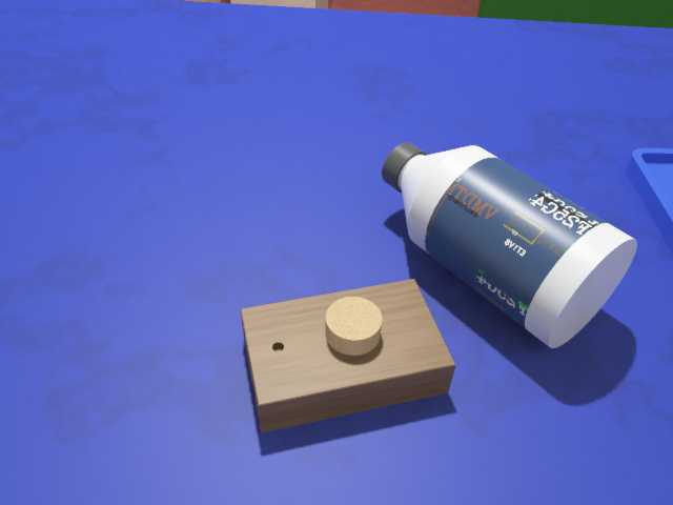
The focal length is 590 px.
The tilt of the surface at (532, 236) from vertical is 55°.
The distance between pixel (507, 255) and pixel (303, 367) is 4.6 inches.
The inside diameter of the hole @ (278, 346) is 0.2 inches.
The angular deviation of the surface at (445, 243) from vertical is 4°.
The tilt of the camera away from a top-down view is 46°.
